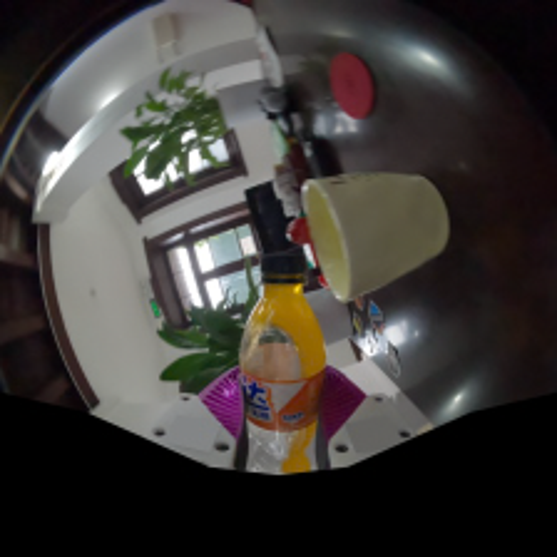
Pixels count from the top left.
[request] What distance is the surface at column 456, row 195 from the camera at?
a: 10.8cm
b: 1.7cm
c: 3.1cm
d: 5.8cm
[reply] a
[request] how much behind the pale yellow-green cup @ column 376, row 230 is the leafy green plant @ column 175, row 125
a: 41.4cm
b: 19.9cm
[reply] a
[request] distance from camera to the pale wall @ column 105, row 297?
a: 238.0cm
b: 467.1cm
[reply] a
